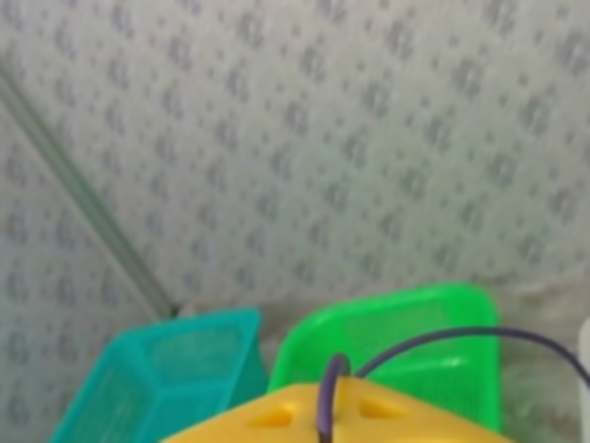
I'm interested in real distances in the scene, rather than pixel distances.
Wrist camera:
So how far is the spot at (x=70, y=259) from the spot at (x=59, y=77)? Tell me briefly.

It's about 29.3 cm.

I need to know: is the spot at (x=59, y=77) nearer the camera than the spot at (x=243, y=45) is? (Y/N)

N

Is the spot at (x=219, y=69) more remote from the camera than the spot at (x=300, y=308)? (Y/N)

N

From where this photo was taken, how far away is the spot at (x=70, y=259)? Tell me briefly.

The depth is 108.5 cm.

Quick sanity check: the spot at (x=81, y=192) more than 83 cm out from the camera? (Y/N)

Y

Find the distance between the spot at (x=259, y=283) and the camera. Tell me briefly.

It's roughly 110.6 cm from the lens.

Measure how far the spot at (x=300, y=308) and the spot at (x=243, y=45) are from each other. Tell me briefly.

It comes to 42.8 cm.

